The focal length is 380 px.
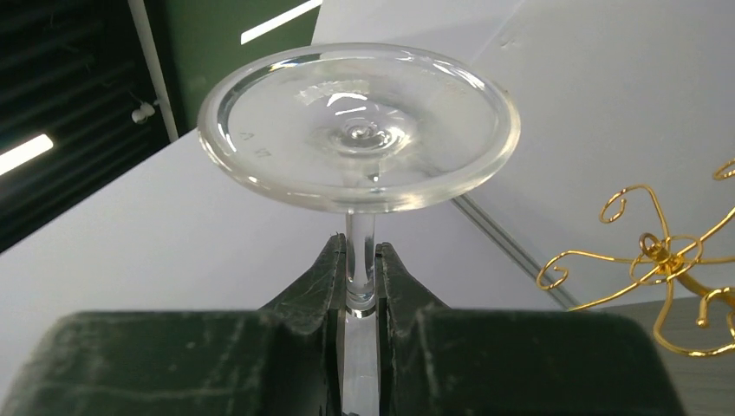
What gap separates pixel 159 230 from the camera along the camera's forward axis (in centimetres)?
70.5

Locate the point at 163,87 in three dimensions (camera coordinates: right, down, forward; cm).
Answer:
(-113.5, -67.2, 204.5)

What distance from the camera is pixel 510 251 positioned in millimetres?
918

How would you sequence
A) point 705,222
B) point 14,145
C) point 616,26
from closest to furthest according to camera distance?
point 616,26, point 705,222, point 14,145

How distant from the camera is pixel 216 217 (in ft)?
2.446

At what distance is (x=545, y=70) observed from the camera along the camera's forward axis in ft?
2.016

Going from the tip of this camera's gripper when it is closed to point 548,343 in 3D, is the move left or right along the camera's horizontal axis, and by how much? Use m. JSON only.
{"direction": "right", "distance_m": 0.019}

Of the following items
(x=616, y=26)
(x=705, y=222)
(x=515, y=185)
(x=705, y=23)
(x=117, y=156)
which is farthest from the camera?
(x=117, y=156)

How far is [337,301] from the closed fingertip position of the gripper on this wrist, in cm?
5.9

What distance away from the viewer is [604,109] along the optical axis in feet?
1.945

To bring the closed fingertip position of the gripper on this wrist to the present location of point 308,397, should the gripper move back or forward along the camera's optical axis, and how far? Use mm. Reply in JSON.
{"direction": "back", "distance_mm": 96}

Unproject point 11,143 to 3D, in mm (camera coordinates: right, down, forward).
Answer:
(-1653, -304, 1714)

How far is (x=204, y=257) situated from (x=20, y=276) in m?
0.281

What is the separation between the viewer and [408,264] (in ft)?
2.756

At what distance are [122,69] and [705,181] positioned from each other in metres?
2.330

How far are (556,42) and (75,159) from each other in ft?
7.927

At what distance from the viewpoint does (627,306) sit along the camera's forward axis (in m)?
0.800

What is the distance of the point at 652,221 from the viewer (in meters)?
0.658

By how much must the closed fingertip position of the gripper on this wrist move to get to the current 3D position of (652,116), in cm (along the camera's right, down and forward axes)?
(42.6, -15.6, 40.5)

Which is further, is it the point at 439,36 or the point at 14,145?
the point at 14,145

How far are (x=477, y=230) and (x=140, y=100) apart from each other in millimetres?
2097

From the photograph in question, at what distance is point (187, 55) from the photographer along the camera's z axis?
1970 millimetres

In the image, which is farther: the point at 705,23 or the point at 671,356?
the point at 671,356

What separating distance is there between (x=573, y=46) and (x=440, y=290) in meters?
0.533

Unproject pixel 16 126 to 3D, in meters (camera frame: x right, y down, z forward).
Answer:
(-1.593, -0.376, 1.676)

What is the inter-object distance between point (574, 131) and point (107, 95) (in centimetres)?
220.5

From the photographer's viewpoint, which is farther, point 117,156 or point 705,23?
point 117,156
